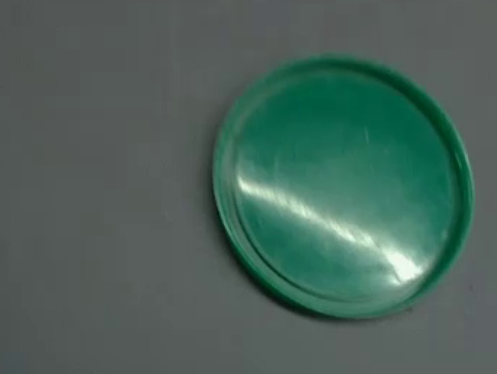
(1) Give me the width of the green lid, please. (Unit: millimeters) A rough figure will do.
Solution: 87 mm
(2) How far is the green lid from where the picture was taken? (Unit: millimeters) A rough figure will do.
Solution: 284 mm
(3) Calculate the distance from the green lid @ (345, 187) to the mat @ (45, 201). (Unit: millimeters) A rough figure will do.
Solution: 92 mm
